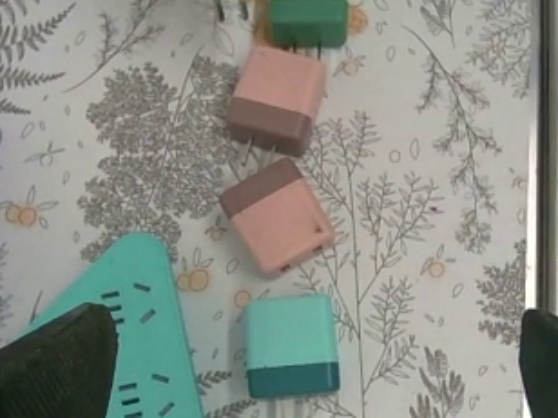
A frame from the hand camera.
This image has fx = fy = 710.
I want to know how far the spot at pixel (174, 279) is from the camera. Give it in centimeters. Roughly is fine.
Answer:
Around 36 centimeters.
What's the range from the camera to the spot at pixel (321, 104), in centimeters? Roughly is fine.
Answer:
Around 38 centimeters.
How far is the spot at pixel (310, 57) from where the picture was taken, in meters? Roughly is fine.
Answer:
Around 0.39 meters.
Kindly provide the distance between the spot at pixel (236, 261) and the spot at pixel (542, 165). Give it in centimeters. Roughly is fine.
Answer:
Around 16 centimeters.
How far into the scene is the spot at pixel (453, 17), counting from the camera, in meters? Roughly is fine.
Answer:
Around 0.39 meters.
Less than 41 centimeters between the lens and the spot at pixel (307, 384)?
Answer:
Yes.
